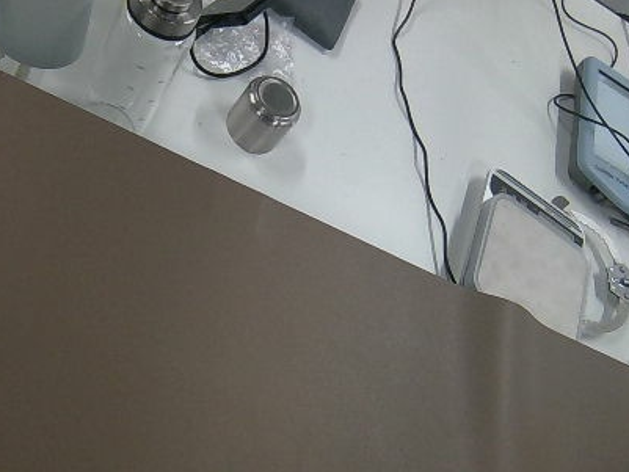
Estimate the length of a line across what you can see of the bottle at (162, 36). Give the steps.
Physical size: about 5.2 cm
Edge pixels: (119, 16), (187, 48)
Size in the image = sqrt((187 - 119)^2 + (48 - 16)^2) = 75 px
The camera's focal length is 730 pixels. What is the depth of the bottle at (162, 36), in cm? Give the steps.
Distance from the camera = focal length * physical size / size in the image = 730 * 5.2 / 75 = 50.6 cm
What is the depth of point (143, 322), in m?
0.475
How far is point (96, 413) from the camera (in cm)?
44.1
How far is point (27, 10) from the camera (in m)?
0.494
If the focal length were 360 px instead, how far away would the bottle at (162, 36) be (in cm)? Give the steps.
Distance from the camera = focal length * physical size / size in the image = 360 * 5.2 / 75 = 25.0 cm
